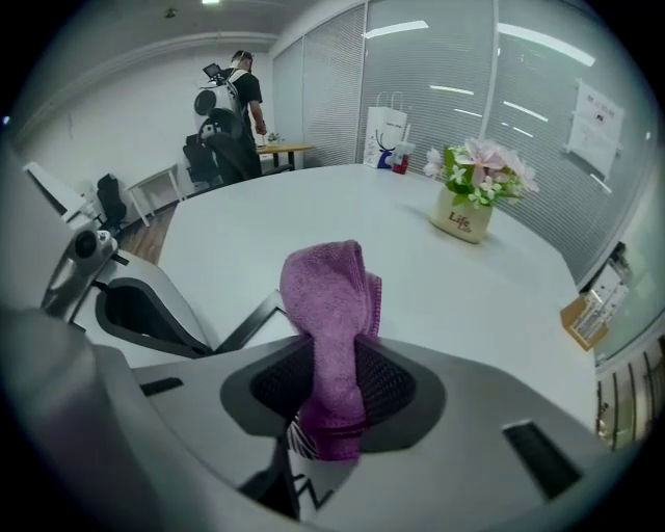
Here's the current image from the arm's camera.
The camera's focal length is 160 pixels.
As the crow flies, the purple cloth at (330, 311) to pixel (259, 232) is 19.6 centimetres.
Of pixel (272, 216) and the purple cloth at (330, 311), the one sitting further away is pixel (272, 216).
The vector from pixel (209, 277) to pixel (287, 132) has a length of 311.6 centimetres.
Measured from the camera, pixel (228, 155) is 49.4 centimetres away.
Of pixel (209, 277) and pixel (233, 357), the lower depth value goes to pixel (233, 357).
